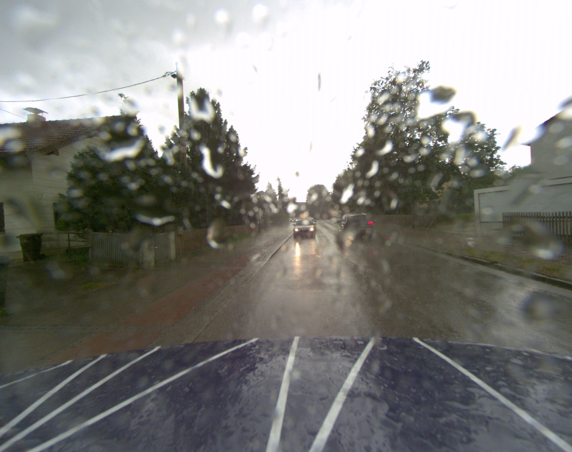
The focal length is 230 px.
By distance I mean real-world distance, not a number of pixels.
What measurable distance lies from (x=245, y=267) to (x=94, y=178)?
5.54m

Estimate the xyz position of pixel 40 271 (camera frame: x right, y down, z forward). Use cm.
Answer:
(-757, 141, 758)

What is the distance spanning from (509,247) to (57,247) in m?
17.6

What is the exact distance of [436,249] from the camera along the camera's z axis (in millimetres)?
9475

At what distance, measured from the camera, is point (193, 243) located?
10456 millimetres

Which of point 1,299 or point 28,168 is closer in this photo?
point 1,299

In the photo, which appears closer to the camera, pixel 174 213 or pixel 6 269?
pixel 6 269

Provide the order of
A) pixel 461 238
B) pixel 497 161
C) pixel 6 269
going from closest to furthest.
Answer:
pixel 6 269, pixel 461 238, pixel 497 161

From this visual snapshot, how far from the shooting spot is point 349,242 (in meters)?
13.4

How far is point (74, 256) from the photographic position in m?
8.81

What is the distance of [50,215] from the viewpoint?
9497 millimetres

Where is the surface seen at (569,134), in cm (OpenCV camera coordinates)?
(2130, -690, 1617)

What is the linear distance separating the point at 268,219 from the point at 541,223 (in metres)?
35.5

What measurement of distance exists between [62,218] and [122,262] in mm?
2583

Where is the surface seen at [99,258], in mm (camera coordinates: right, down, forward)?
(-5815, 1012, 7562)

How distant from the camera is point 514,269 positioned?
18.5 ft

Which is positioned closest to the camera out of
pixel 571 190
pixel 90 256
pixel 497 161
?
pixel 90 256

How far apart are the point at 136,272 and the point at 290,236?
13581 millimetres

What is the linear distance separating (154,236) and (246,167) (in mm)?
10431

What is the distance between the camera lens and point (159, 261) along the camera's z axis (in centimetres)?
799

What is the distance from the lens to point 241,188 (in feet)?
56.0

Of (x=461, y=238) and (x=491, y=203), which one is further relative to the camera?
(x=491, y=203)

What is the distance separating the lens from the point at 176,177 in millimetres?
9161
